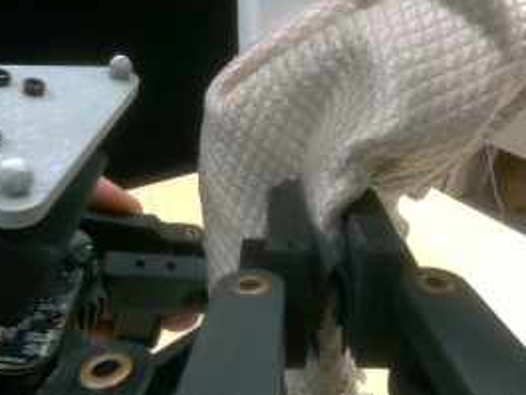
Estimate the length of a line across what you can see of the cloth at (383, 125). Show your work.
Real size ≈ 4.8 cm
Edge pixels: (308, 8), (425, 190)
Size in pixels = √((425 - 308)² + (190 - 8)²) = 216 px
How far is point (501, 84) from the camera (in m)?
0.081
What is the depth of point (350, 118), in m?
0.087
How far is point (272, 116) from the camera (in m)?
0.094
